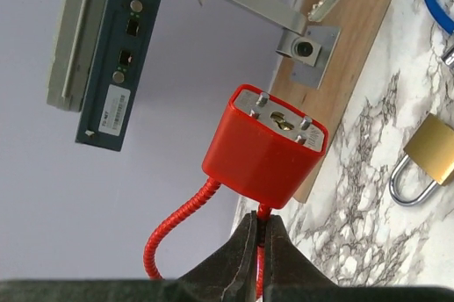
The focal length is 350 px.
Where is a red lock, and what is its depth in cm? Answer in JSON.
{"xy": [268, 145], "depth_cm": 10.6}
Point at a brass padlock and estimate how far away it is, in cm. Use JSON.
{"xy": [435, 148], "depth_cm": 35.6}
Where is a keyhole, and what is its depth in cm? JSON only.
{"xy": [277, 116], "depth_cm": 10.9}
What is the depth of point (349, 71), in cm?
49.7
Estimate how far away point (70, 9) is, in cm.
37.4
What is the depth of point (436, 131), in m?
0.359
